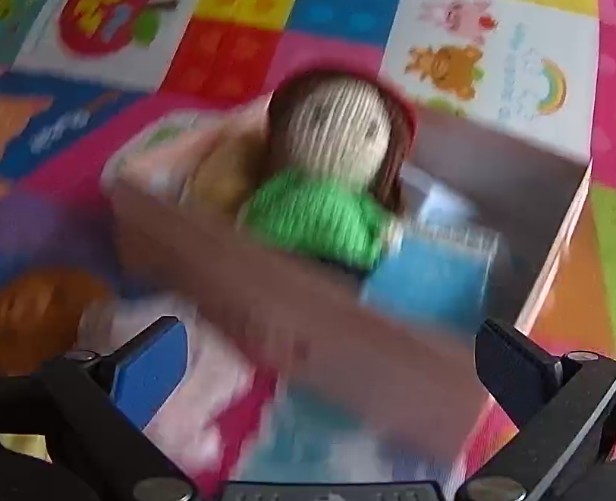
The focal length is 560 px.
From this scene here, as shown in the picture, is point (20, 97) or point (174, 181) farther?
point (20, 97)

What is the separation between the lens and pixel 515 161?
1.119 ft

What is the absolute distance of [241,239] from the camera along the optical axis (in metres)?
0.232

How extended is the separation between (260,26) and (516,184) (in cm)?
30.3

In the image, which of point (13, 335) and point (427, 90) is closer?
point (13, 335)

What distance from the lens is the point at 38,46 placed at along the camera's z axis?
550 mm

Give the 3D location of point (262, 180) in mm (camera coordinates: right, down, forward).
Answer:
(-23, -36, 289)

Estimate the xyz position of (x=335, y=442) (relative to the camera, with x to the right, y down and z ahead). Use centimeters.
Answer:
(1.1, 8.2, 23.3)

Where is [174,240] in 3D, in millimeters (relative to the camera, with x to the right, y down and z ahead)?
(-61, -4, 257)

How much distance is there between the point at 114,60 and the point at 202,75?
4.01 inches

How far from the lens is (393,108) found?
0.901 ft

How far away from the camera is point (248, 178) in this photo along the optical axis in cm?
29.6

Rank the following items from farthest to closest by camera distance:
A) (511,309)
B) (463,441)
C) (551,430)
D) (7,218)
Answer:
(7,218), (511,309), (463,441), (551,430)

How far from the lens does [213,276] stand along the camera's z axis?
250 millimetres

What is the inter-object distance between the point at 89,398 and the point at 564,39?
52.8cm

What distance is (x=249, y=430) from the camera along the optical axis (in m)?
0.235

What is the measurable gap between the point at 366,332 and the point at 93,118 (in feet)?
1.156

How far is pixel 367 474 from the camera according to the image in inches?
8.73

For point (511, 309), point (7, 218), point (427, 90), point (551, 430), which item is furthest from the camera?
point (427, 90)

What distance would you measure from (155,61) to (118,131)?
0.123 meters

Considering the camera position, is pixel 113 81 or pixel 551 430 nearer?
pixel 551 430

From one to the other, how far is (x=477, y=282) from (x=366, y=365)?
0.072m

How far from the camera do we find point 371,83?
0.275 metres
